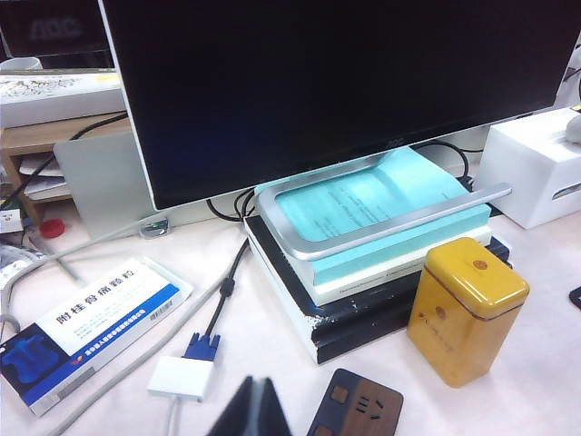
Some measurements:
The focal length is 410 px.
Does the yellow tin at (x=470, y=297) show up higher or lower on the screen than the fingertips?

Higher

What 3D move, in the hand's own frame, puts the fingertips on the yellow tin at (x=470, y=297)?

15.8 centimeters right, 15.7 centimeters down, 22.1 centimeters forward

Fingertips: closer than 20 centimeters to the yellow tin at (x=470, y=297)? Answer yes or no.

No

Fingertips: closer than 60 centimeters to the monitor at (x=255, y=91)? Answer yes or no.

Yes

